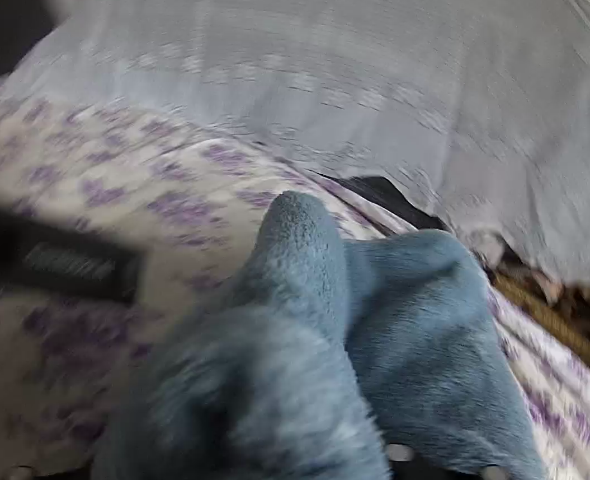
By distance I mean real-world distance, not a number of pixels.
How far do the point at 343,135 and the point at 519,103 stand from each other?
0.33 metres

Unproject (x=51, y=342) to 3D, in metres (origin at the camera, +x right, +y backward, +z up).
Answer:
(-0.112, -0.125, -0.043)

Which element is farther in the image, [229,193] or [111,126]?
[111,126]

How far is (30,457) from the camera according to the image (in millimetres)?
77

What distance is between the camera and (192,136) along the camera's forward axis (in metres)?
0.48

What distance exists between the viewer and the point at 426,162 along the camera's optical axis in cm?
55.8

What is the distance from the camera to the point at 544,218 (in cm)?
47.7

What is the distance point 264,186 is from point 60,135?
32.2 centimetres

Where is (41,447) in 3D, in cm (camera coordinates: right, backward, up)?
(-9.2, -8.3, -7.2)

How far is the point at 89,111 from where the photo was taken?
0.54 m

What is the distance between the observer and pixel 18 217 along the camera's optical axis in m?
0.07

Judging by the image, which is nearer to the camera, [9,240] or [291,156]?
[9,240]

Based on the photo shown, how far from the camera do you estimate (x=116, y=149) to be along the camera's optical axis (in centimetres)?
39.8

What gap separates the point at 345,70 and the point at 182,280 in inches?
19.54

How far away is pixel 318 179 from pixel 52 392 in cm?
44.2

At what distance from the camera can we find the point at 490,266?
0.55 m

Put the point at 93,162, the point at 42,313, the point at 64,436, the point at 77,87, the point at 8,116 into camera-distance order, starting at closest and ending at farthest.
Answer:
the point at 64,436, the point at 42,313, the point at 93,162, the point at 8,116, the point at 77,87
